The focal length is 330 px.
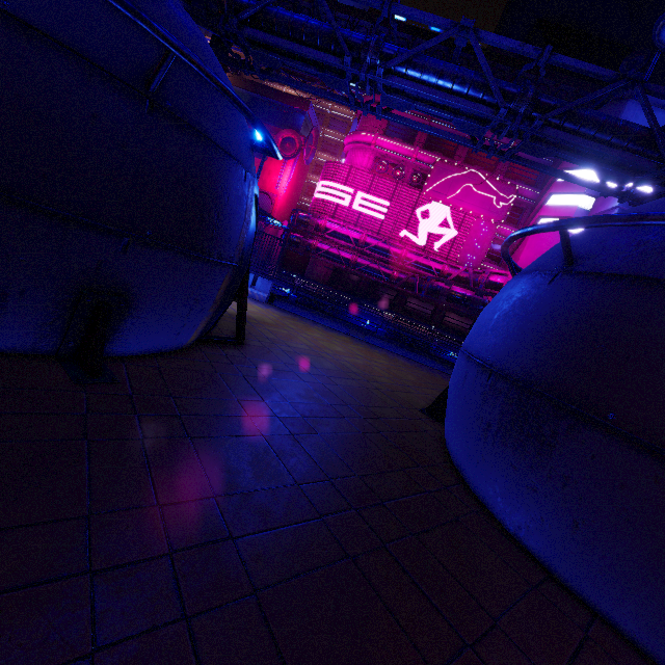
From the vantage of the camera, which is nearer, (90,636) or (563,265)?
(90,636)

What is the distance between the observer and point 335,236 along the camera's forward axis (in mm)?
39531

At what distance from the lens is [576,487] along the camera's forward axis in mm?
3266

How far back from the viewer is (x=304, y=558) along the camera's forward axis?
8.49ft

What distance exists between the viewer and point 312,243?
3903 cm

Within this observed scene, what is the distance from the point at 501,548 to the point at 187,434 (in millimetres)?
3639

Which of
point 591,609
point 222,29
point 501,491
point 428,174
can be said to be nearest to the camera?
point 591,609

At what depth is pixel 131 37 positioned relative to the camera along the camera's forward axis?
3625 millimetres

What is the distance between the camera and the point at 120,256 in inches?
151

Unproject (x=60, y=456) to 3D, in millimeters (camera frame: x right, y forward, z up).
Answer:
(-2179, 2666, -996)

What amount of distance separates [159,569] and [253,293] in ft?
42.3

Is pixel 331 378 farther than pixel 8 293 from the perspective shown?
Yes

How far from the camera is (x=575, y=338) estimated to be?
11.9ft

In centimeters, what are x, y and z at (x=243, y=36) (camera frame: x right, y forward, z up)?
(-299, 1120, 996)

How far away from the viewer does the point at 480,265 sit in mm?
38438

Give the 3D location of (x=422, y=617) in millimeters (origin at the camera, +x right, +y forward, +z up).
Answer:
(667, 2467, -2116)

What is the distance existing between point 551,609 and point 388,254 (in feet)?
124

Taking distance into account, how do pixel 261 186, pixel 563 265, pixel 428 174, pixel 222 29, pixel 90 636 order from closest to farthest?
pixel 90 636 < pixel 563 265 < pixel 222 29 < pixel 428 174 < pixel 261 186

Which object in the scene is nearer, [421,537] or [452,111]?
[421,537]

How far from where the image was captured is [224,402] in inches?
178

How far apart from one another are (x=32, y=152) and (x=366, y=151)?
42.7 m

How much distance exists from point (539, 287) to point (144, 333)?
5.51m

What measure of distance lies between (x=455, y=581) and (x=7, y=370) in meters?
4.86
